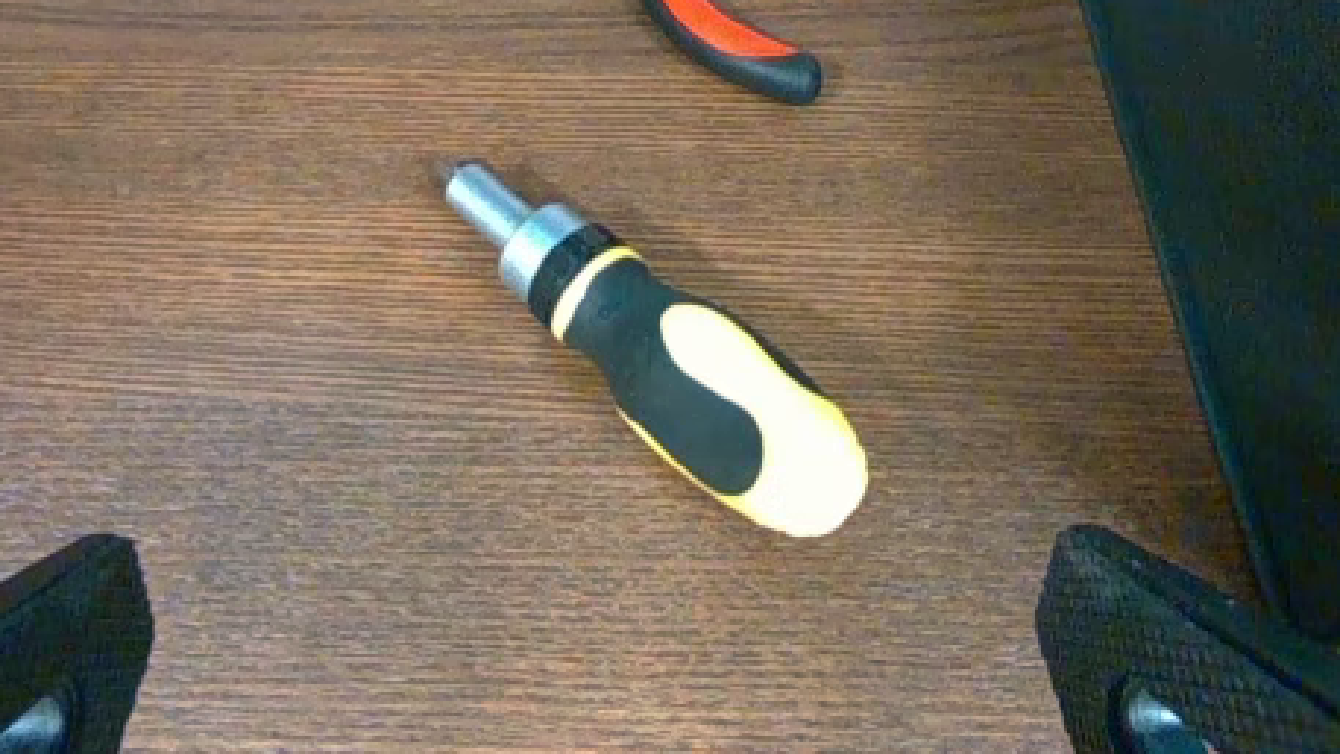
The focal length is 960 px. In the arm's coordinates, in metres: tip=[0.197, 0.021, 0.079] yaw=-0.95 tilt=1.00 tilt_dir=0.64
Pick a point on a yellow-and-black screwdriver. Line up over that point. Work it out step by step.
Yellow-and-black screwdriver: pixel (731, 415)
Going straight down, the gripper lands at: (612, 692)
Gap right in the picture ≈ 0.022 m
Gap up in the picture ≈ 0.043 m
Picture right, in the arm's axes = (cos(yaw), sin(yaw)) = (cos(-0.95), sin(-0.95)) = (0.582, -0.813)
Picture up, in the arm's axes = (-sin(yaw), cos(yaw)) = (0.813, 0.582)
Move = gap right × picture right + gap up × picture up = 0.022 × (0.582, -0.813) + 0.043 × (0.813, 0.582) = (0.048, 0.007) m
Target = tip + move = (0.197, 0.021) + (0.048, 0.007) = (0.245, 0.028) m
Distance to move = √(0.048² + 0.007²) = 0.049 m
Lined up to begin with (within 0.02 m)? 0.049 ≥ 0.02, so no
